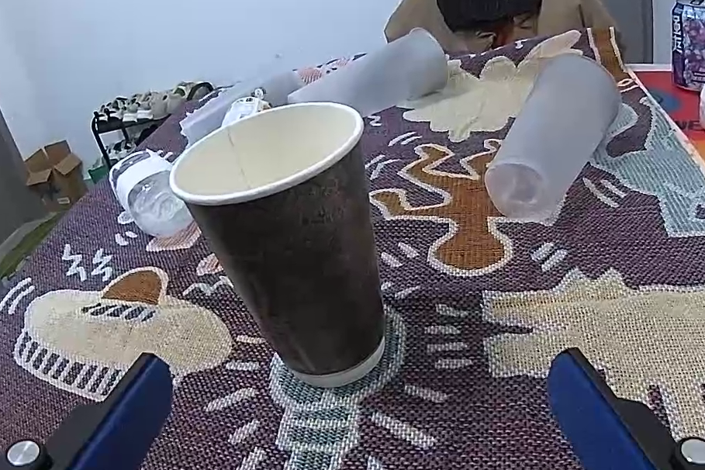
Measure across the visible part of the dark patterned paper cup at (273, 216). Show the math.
Real size ≈ 13.7 cm
Edges: (262, 112), (289, 368)
Size in the image = √((289 - 262)² + (368 - 112)²) = 257 px
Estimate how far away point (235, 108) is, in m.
0.520
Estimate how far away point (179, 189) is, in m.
0.187
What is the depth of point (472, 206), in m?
0.369
